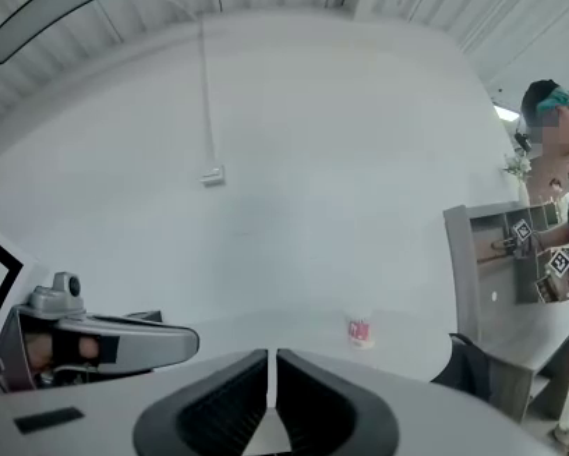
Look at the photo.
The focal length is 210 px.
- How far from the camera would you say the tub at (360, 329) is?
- Roughly 0.345 metres.
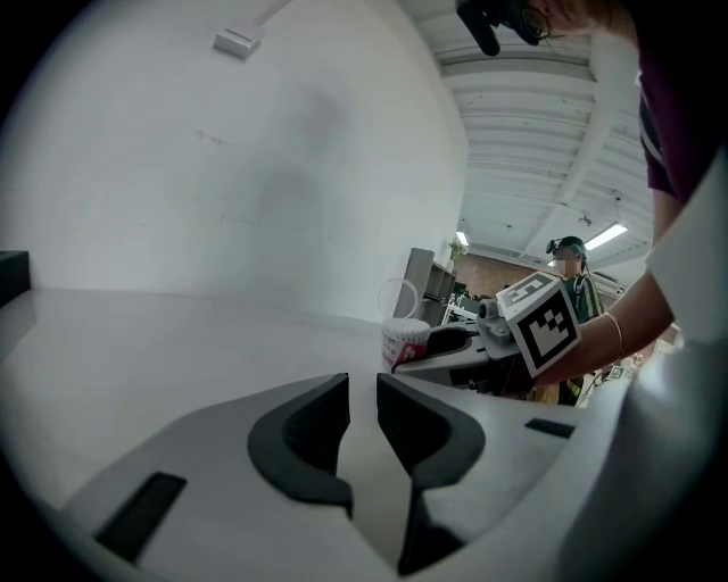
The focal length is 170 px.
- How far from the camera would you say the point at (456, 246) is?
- Roughly 1.302 metres.
